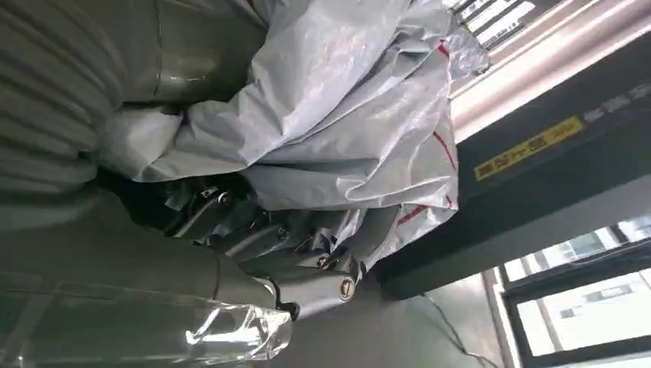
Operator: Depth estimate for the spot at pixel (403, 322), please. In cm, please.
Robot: approx. 32.7 cm
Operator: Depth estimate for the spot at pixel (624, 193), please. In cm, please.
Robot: approx. 22.9 cm
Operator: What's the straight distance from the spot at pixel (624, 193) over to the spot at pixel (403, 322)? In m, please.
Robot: approx. 0.209 m
